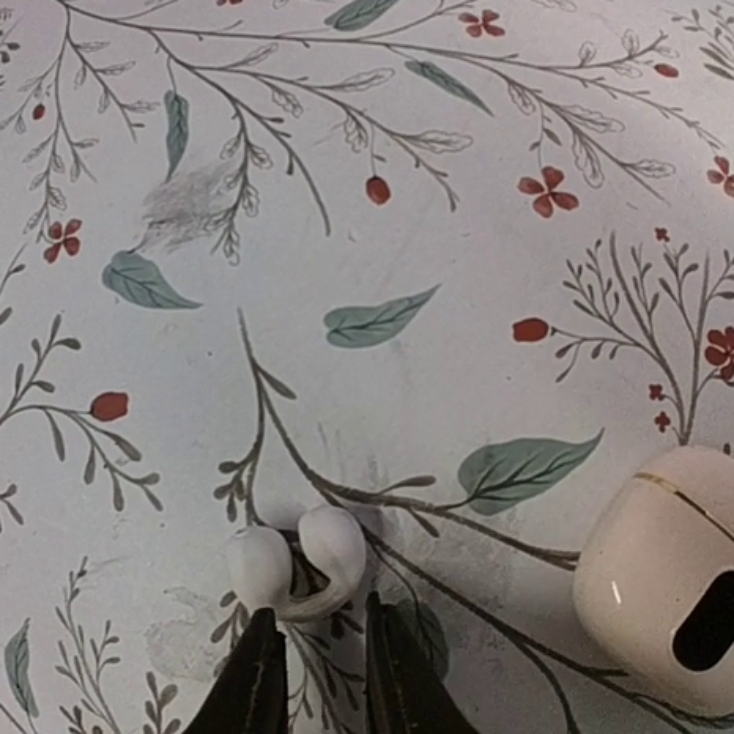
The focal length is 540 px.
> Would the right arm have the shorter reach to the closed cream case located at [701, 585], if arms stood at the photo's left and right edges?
Yes.
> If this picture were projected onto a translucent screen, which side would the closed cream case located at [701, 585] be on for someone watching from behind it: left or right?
Left.
